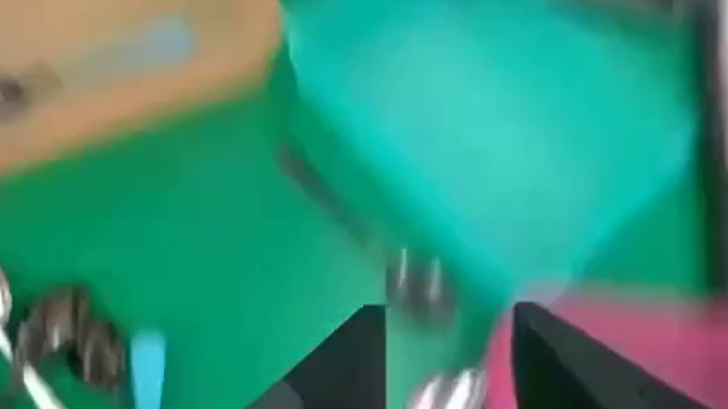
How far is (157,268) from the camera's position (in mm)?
406

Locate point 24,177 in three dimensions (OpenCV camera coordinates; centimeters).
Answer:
(-22.9, -1.8, 41.0)

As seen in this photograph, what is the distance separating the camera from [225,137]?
1.473 ft

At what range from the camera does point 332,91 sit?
468 mm

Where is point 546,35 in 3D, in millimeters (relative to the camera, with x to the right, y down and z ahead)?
(164, -151, 535)

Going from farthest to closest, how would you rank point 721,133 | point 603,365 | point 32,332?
point 721,133
point 32,332
point 603,365

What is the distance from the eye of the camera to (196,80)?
0.398m

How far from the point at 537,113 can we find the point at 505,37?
2.98 inches

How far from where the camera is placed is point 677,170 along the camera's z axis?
0.479 m

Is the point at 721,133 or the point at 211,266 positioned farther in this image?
the point at 721,133

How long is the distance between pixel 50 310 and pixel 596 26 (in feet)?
1.648

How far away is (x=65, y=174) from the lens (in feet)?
1.373

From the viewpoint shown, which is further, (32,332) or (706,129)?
(706,129)

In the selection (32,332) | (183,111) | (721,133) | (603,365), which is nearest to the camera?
(603,365)

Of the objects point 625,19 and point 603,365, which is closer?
point 603,365

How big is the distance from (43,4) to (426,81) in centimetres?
29.8

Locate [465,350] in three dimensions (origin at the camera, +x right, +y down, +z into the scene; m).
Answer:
(0.073, 0.105, 0.420)

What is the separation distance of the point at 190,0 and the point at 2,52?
140 millimetres

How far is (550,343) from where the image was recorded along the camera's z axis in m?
0.084

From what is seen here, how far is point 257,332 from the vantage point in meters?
0.402

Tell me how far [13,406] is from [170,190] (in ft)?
0.543

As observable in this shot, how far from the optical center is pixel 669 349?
17.05 inches

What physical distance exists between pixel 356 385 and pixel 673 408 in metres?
0.036
